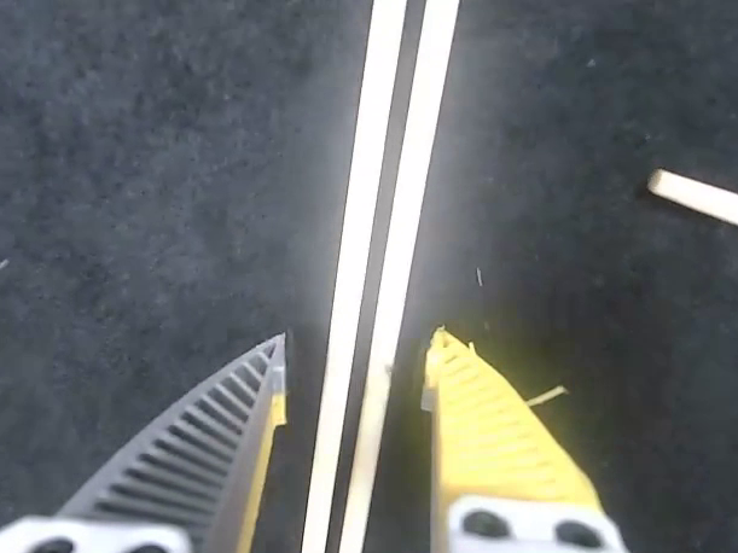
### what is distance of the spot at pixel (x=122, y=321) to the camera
12.9 cm

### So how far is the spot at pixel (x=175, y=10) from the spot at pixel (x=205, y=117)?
2.1 cm

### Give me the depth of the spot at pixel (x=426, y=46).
11.3 cm

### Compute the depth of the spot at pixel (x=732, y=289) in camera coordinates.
13.3 cm

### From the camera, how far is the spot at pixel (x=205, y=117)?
11.6 cm

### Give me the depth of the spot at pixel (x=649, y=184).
12.5 cm

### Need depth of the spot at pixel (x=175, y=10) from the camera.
10.9 cm

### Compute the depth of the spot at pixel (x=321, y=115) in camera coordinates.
11.7 cm

